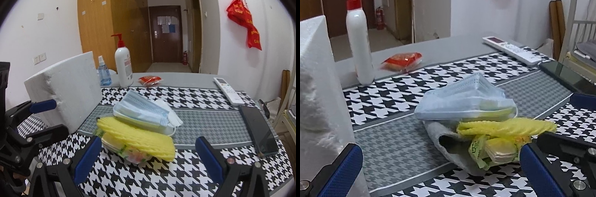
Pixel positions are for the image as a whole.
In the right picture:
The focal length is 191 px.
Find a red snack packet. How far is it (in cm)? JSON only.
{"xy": [402, 61], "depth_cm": 39.5}
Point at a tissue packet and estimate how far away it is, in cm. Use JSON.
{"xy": [496, 150], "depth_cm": 16.7}
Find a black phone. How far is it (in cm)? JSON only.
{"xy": [569, 77], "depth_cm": 36.3}
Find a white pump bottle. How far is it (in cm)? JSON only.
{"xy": [359, 41], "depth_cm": 30.8}
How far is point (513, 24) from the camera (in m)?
1.704
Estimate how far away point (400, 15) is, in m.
2.640
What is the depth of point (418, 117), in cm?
24.1
